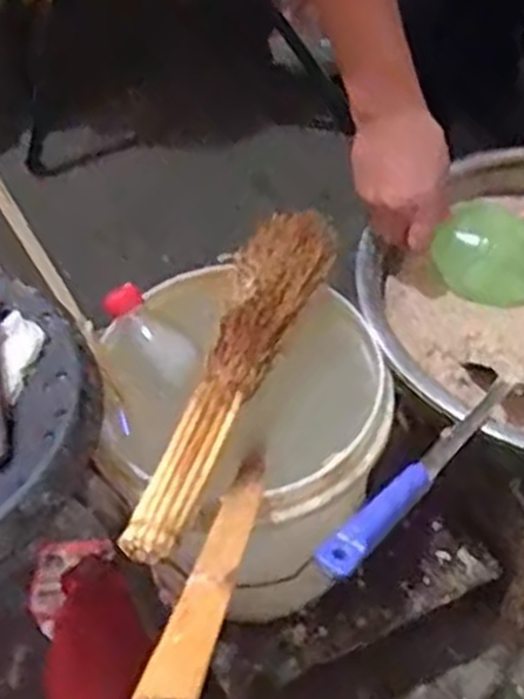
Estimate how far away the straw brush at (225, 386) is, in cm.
71.2
